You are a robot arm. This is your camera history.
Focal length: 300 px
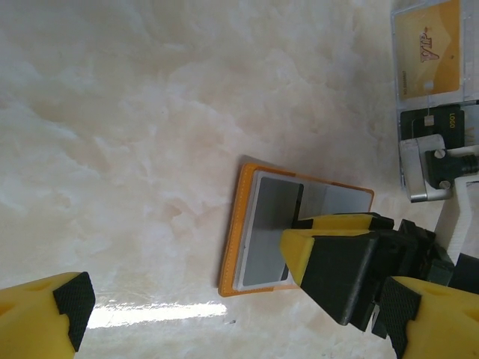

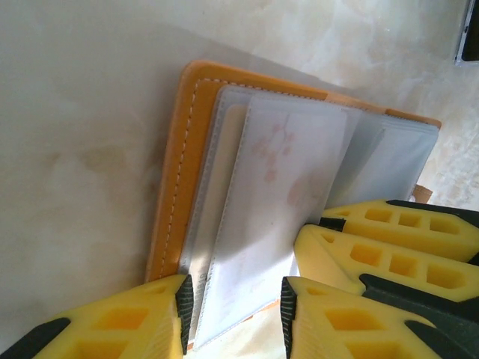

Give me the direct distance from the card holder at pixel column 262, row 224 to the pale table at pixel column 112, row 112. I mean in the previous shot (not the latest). 13.5 centimeters
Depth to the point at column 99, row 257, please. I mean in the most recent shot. 7.9 centimeters
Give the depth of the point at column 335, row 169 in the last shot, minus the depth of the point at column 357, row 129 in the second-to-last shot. -17.3 centimeters
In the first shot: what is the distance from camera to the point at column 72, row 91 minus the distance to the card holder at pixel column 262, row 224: -7.3 centimeters
